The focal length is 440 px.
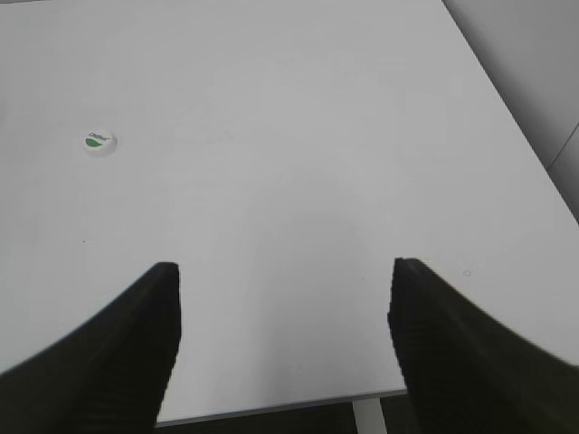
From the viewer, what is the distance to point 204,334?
1.161 feet

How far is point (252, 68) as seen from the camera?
0.551m

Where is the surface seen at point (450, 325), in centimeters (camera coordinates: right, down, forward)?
(3.0, 2.4, 8.5)

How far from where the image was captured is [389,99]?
0.520 m

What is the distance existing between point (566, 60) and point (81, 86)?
1.791 feet

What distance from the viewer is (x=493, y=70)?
0.604m

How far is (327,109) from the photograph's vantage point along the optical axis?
0.509 metres

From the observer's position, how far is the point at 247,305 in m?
0.369

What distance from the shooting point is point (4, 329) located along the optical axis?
0.355m

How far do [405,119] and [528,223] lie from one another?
0.550 feet

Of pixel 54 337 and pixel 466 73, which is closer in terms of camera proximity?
pixel 54 337

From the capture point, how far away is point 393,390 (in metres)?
0.333

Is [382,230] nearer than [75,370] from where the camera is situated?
No

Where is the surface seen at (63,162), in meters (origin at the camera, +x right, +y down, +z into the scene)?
(-0.232, -0.039, 0.457)

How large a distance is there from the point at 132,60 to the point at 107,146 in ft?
0.476

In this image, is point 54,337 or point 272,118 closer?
point 54,337

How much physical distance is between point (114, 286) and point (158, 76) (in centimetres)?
27.5

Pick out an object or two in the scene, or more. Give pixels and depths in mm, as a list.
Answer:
- cap (100, 142): 471 mm
